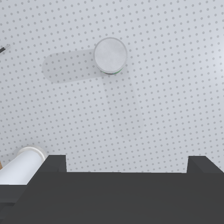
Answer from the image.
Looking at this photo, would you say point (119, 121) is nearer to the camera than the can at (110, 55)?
No
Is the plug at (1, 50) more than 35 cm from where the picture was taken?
Yes
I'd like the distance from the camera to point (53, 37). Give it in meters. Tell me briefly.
The estimated depth of point (53, 37) from the camera is 0.455 m.
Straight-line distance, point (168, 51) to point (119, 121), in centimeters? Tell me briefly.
Point (119, 121) lies at a distance from point (168, 51) of about 23.5 cm.
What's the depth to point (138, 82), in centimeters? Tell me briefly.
Point (138, 82) is at a depth of 47.5 cm.
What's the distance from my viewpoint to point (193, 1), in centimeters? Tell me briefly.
The distance from the camera to point (193, 1) is 43.7 cm.
